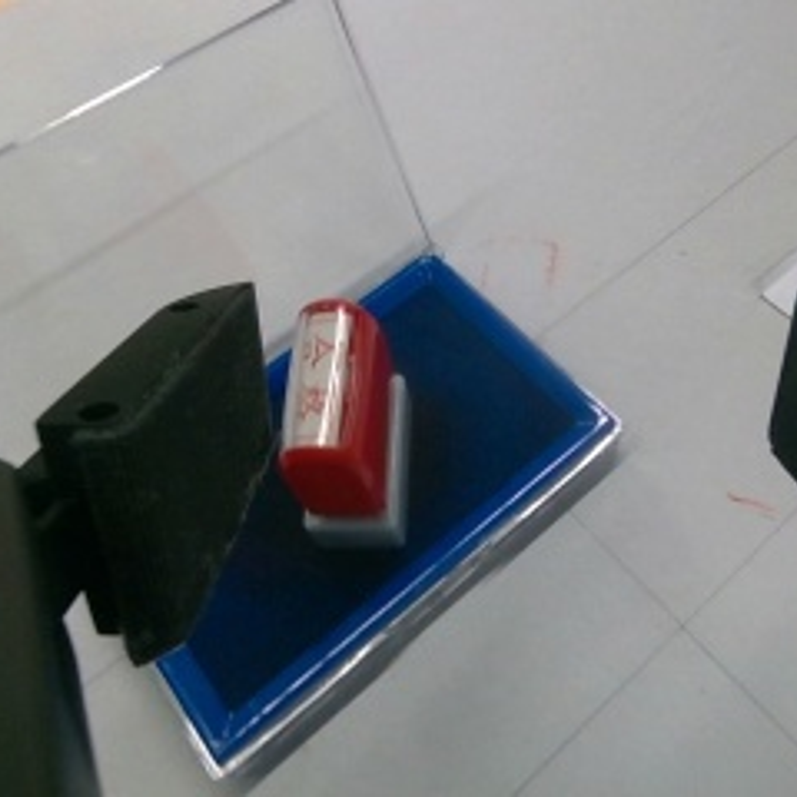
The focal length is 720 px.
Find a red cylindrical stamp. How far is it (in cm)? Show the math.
Location: (340, 360)
Edges: (332, 512), (338, 300)
Size in pixels = sqrt((338 - 332)^2 + (512 - 300)^2) = 212 px
Physical size ≈ 4.9 cm
Depth = focal length * physical size / size in pixels = 720 * 4.9 / 212 = 16.6 cm
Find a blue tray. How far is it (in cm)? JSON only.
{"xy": [317, 612], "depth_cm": 18.3}
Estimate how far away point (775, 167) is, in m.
0.27
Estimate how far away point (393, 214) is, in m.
0.26
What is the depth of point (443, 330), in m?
0.22
